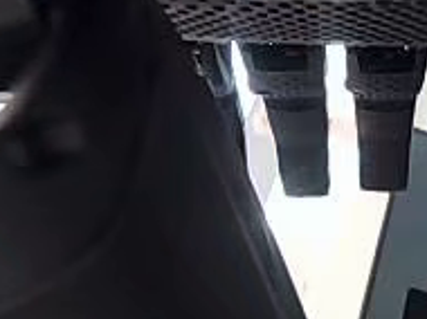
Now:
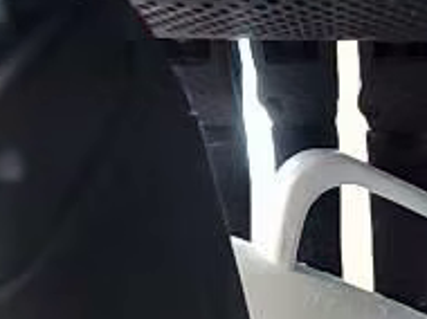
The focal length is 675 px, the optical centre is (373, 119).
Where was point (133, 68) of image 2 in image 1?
on the gripper
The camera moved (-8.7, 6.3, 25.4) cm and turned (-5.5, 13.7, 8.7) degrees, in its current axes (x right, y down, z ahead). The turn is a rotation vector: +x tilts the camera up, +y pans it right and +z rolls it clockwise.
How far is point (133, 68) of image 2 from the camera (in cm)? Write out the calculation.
Match in image 1: it moves with the camera, so can't triangulate
Depth ≈ 5.7 cm
